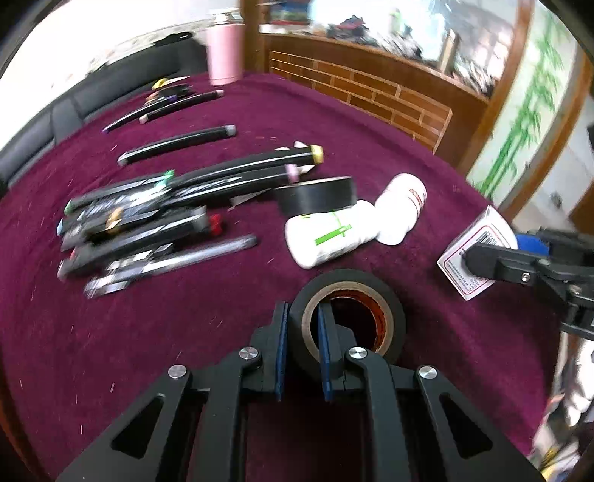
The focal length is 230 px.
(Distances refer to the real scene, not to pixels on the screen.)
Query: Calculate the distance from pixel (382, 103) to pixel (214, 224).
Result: 0.808 m
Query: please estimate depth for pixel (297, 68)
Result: 0.842 m
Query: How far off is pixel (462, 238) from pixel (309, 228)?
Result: 0.093 m
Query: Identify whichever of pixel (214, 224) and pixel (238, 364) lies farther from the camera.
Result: pixel (214, 224)
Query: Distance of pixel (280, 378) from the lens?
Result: 0.069 m
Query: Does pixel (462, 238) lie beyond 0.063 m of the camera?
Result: yes
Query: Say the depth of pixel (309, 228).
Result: 0.142 m
